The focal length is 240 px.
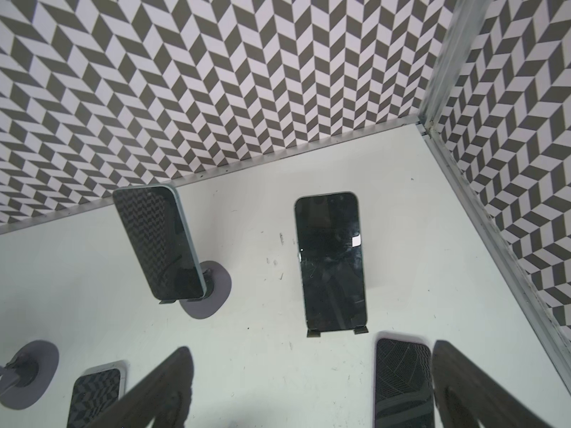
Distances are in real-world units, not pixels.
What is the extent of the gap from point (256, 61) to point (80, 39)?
213 mm

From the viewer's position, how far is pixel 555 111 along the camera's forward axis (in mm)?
269

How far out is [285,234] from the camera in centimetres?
40.9

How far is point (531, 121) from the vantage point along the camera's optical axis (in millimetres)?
300

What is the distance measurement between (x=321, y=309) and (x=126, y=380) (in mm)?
304

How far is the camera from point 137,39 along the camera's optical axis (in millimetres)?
330

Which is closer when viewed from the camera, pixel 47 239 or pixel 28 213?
pixel 47 239

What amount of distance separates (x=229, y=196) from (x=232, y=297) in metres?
0.181

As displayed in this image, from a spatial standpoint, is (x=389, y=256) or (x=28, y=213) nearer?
(x=389, y=256)

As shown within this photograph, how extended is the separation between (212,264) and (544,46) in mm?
526

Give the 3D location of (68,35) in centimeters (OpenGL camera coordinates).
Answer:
(-25.6, 19.8, -31.7)

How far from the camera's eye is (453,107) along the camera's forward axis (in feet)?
1.433

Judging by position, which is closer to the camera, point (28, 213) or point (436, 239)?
point (436, 239)

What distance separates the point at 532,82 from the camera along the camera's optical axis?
0.949 feet

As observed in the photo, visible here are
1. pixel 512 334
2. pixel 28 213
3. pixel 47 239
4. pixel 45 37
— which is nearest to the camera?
pixel 512 334

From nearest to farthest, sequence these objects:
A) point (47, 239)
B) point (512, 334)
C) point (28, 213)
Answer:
point (512, 334), point (47, 239), point (28, 213)

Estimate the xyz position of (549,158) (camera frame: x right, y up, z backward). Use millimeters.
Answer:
(346, 70, -287)

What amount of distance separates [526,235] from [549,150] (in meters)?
0.127

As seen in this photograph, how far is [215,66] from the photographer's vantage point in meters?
0.370

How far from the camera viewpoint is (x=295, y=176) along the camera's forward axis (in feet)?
1.518

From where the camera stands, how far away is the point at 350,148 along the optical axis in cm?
47.2

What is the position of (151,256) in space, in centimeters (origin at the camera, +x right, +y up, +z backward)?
(-16.2, -5.0, -30.3)

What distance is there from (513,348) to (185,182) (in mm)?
603
